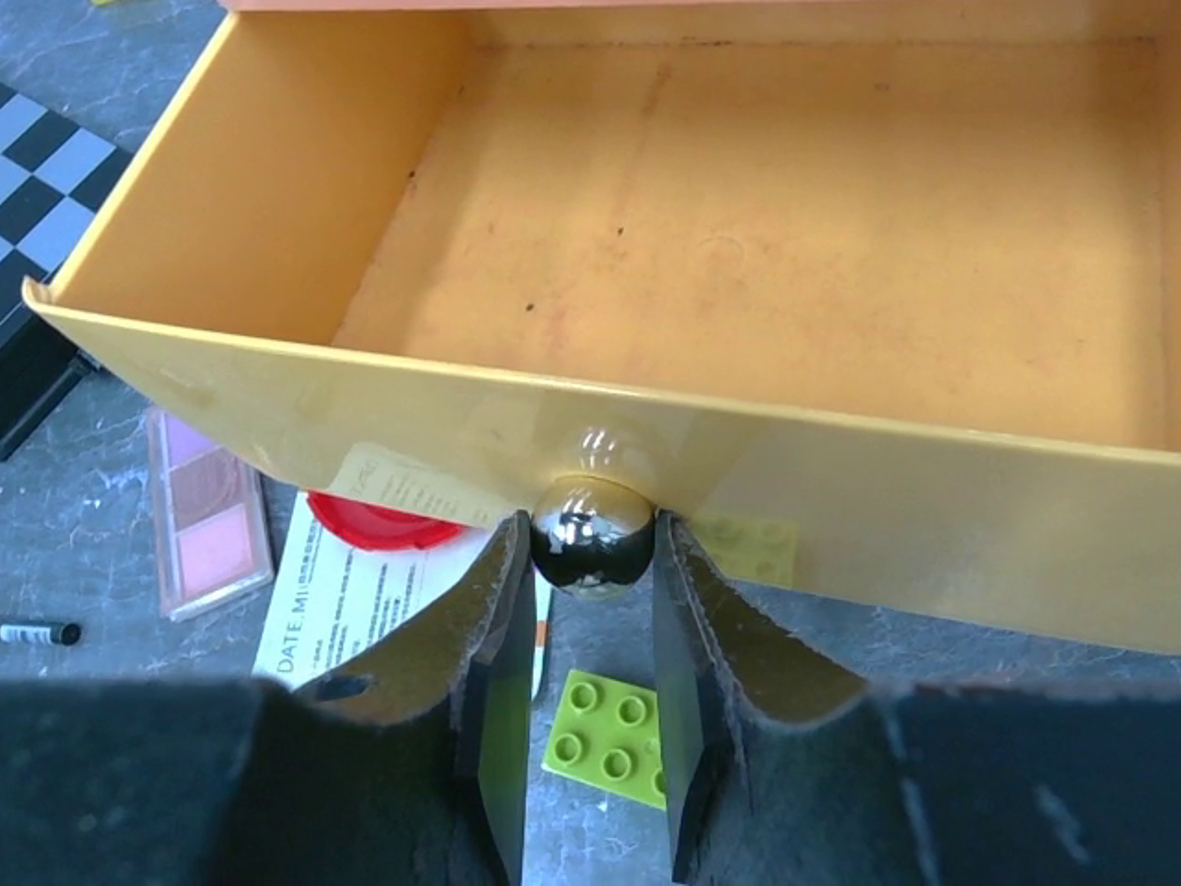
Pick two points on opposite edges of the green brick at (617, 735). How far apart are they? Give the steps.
Actual size ~ 3.2 cm
Edges: (601, 788), (634, 684)
Size in the image = sqrt((634 - 601)**2 + (788 - 684)**2) = 109 px
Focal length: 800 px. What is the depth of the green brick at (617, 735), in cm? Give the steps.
Distance = focal length * actual size / size in the image = 800 * 3.2 / 109 = 23.5 cm
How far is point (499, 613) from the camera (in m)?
0.097
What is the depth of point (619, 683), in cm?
24.9
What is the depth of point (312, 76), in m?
0.197
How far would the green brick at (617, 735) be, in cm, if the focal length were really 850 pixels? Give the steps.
Distance = focal length * actual size / size in the image = 850 * 3.2 / 109 = 25.0 cm
